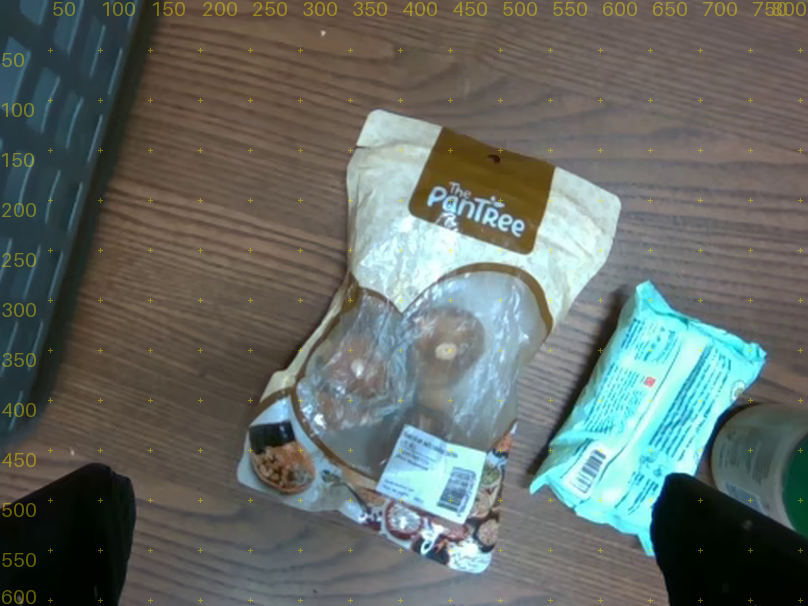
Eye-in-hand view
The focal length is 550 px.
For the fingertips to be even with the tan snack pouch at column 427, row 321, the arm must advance 18.1 centimetres.
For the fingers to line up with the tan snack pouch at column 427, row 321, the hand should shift 2.1 centimetres right.
